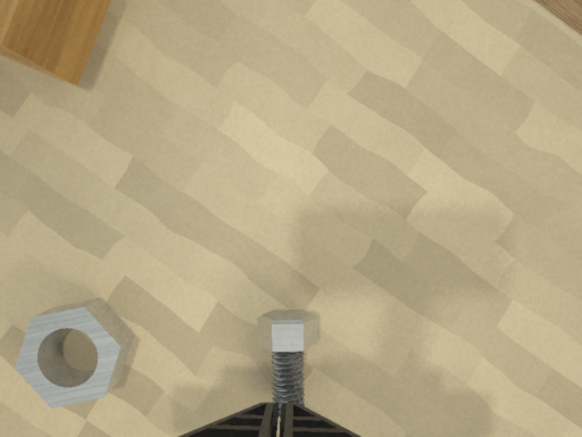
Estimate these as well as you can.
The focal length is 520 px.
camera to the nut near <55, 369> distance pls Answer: It's about 18.5 centimetres away.
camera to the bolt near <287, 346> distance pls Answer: It's about 17.7 centimetres away.
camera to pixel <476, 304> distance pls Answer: It's about 19.6 centimetres away.
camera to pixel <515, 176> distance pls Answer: It's about 19.5 centimetres away.
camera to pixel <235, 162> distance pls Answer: It's about 19.2 centimetres away.
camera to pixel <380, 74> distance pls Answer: It's about 19.2 centimetres away.
